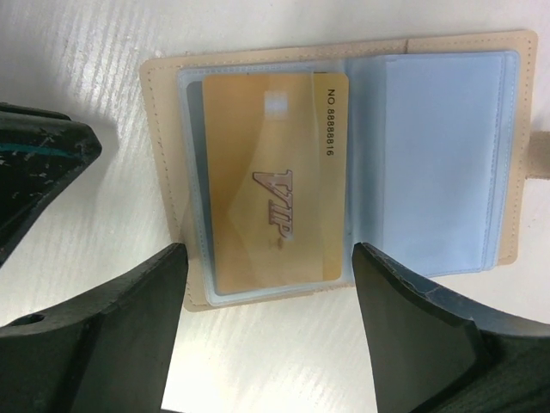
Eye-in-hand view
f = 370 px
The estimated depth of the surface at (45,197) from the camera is 114 millimetres.
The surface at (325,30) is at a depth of 141 millimetres.
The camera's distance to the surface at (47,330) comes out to 62 millimetres.
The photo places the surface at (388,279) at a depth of 104 millimetres.
